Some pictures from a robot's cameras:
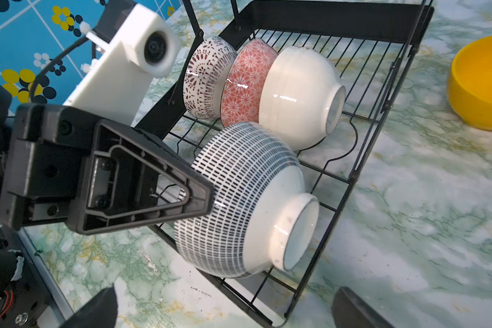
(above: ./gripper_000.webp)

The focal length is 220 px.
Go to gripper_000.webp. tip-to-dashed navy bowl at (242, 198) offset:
1 centimetre to the right, 2 centimetres up, 5 centimetres forward
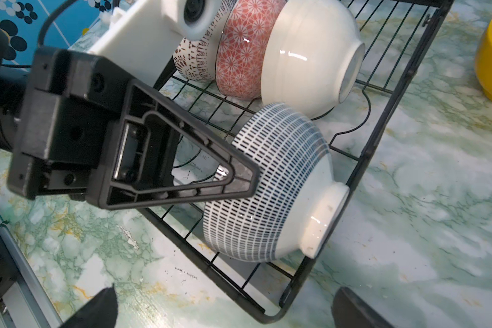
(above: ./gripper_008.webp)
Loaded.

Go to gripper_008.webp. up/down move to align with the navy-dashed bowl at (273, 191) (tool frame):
2 centimetres up
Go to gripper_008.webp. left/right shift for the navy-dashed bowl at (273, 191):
3 centimetres to the right
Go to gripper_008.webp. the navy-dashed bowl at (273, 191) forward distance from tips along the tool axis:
5 centimetres
